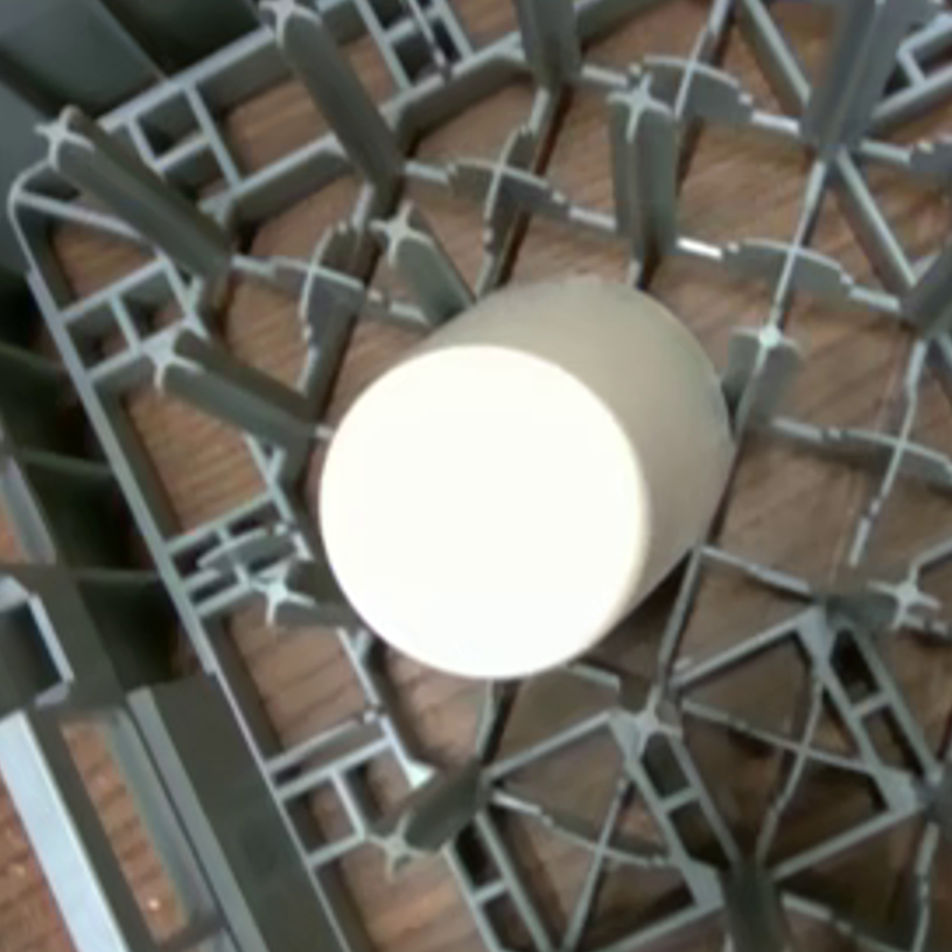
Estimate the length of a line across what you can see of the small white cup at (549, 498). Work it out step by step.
Real size ≈ 5.6 cm
Endpoints: (406, 355), (646, 595)
Apparent size = sqrt((646 - 406)^2 + (595 - 355)^2) = 339 px
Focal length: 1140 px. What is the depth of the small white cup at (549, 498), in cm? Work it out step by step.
Distance from the camera = focal length * real size / apparent size = 1140 * 5.6 / 339 = 18.8 cm
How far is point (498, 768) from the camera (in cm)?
28.7
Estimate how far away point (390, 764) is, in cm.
29.6
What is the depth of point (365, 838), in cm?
28.4
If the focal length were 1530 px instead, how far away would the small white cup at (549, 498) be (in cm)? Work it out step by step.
Distance from the camera = focal length * real size / apparent size = 1530 * 5.6 / 339 = 25.3 cm
